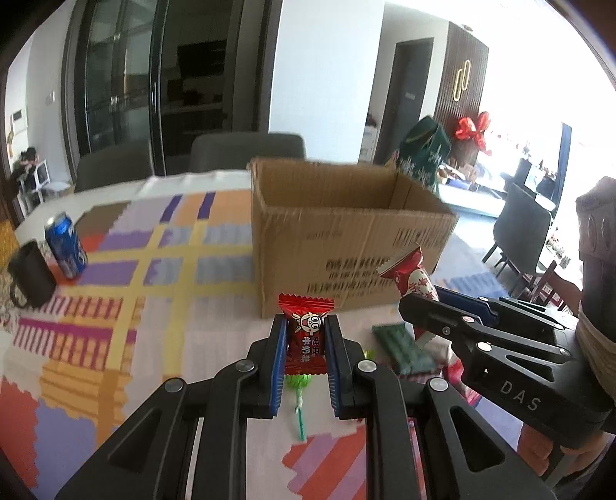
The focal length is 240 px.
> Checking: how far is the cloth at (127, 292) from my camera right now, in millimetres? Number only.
275
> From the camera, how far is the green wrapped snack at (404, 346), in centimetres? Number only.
24.5
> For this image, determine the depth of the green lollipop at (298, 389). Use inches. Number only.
8.5
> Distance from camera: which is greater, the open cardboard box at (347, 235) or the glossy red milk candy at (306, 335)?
open cardboard box
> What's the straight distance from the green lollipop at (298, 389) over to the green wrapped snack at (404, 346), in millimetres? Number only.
129
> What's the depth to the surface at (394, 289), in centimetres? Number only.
29.3
